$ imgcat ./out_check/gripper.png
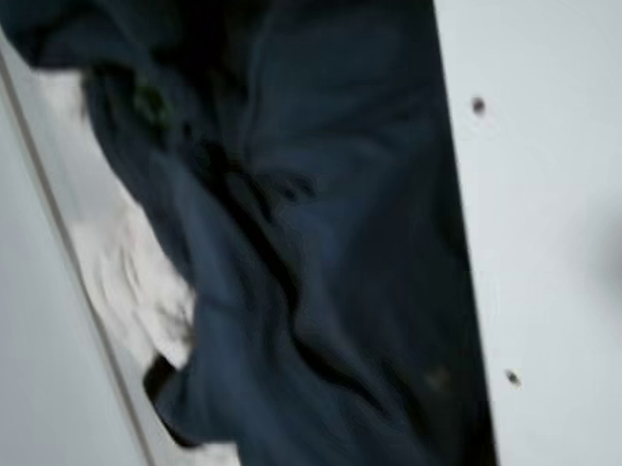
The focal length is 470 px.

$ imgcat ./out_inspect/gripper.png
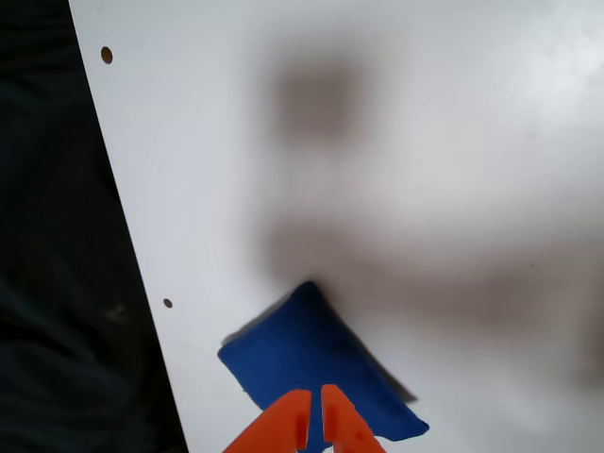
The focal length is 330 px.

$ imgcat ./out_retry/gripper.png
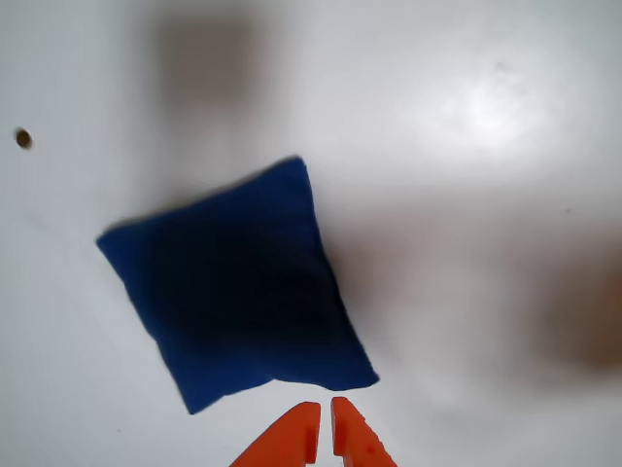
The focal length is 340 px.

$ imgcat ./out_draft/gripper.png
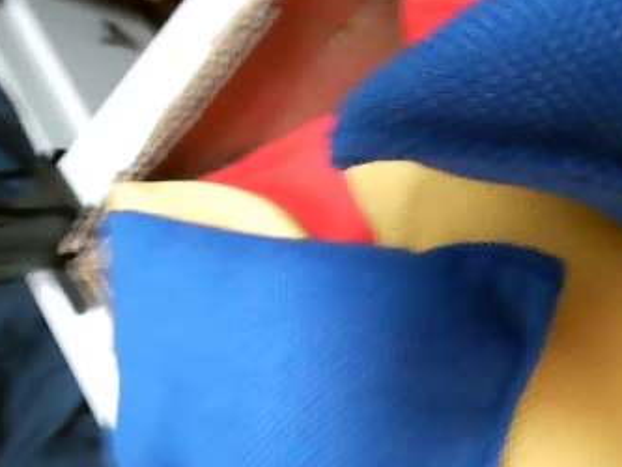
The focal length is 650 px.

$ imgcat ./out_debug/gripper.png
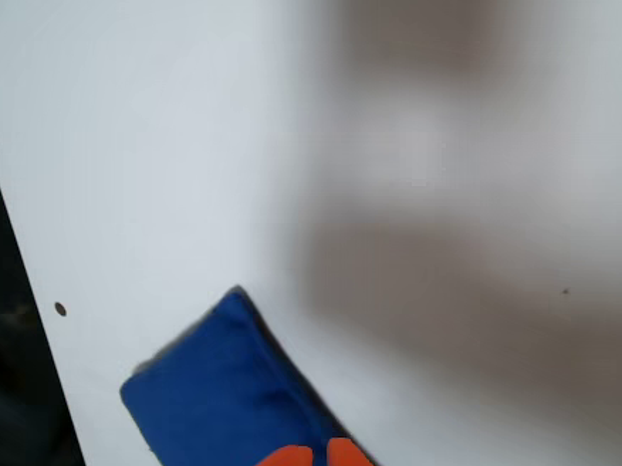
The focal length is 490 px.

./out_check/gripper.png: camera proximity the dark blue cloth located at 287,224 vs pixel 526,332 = pixel 526,332
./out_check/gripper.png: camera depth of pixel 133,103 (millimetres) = 756
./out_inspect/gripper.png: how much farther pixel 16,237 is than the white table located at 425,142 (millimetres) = 172
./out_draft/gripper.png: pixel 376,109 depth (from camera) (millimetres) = 71
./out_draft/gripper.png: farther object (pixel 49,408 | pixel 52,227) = pixel 49,408
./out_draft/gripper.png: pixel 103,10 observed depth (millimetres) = 824
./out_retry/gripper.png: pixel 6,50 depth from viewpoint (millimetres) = 138
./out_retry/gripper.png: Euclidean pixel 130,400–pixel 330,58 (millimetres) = 214
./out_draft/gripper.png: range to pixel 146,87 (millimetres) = 229
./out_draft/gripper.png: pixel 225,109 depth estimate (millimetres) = 165
